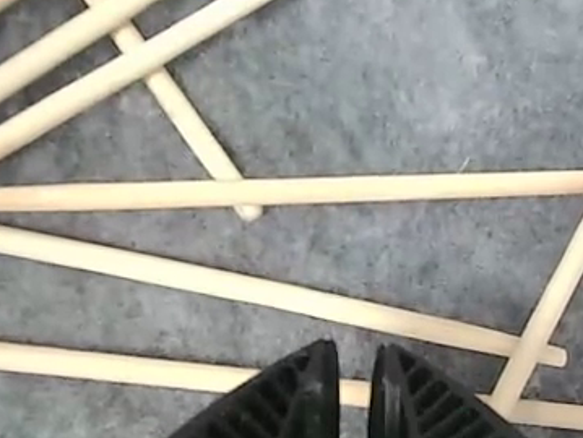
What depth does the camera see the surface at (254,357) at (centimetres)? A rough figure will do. 16 centimetres
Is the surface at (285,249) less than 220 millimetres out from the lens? Yes
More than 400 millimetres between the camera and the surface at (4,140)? No
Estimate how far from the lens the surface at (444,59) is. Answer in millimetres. 171 millimetres
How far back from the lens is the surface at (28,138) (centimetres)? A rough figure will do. 16 centimetres
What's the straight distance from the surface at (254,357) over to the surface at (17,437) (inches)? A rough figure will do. 2 inches
